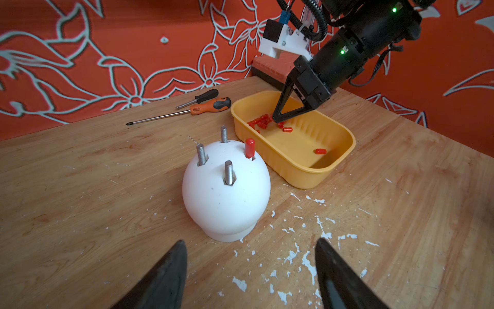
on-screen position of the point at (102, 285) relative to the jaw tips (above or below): Below.
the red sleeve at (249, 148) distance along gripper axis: 12cm.
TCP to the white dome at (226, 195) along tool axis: 8cm.
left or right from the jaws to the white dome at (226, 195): Left.
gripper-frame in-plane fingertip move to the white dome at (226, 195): Left: 3cm, down: 4cm.
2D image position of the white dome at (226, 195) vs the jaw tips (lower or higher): Higher.
